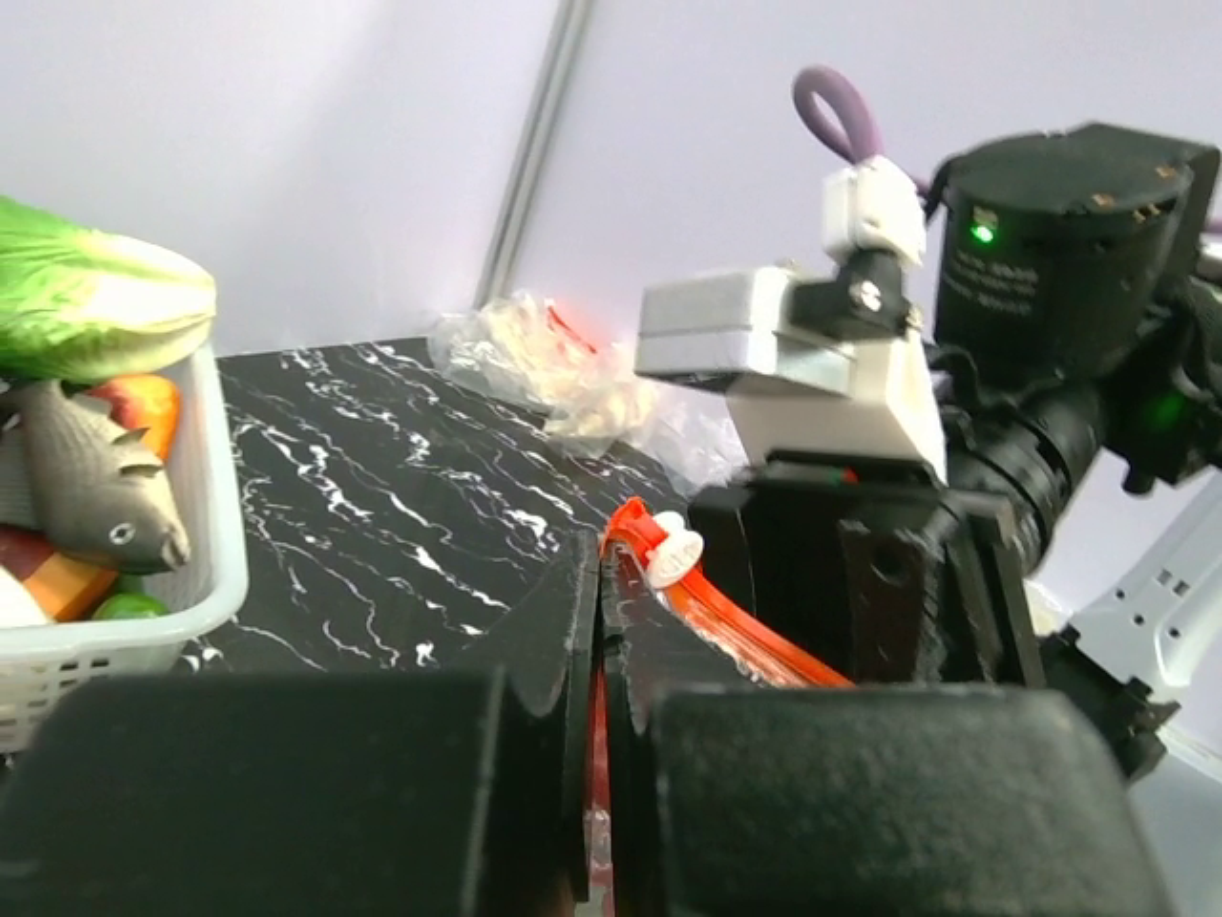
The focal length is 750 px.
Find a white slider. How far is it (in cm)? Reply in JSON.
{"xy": [669, 554], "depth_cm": 15.9}
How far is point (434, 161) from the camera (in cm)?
84.0
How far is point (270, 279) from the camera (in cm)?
74.3
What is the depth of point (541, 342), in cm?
94.6
